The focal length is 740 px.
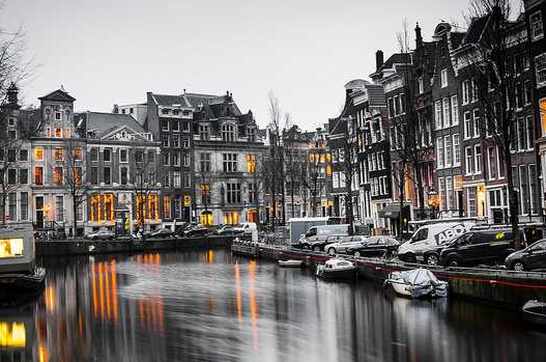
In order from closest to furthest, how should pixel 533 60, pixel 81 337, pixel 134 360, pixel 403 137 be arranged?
pixel 134 360 < pixel 81 337 < pixel 533 60 < pixel 403 137

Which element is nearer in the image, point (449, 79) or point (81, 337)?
point (81, 337)

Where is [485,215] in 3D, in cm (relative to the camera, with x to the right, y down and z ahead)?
(1783, 287, 6269)

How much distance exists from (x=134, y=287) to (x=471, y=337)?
1149 inches

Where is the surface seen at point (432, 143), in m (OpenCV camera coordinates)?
(15.37, -3.60, 71.69)

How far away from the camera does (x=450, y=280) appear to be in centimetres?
3755

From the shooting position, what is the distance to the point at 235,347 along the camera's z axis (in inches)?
1121

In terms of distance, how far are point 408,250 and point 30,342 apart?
82.5ft

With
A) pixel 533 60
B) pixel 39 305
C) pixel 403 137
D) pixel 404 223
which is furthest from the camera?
pixel 404 223

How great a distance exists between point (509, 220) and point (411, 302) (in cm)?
2153

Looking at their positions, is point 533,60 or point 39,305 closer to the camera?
point 39,305

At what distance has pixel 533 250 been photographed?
115 ft

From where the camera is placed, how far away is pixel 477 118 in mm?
62440

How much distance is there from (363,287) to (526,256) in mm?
12798

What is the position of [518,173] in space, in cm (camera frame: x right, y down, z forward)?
(1864, -56, 5667)

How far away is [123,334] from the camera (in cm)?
3225

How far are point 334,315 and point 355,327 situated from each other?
3647 mm

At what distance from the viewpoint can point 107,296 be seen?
4713 cm

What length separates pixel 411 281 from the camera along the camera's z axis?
126ft

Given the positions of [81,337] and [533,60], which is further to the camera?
[533,60]

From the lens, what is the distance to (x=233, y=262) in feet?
238

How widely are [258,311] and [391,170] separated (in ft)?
146

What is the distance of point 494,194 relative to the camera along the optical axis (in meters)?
60.7
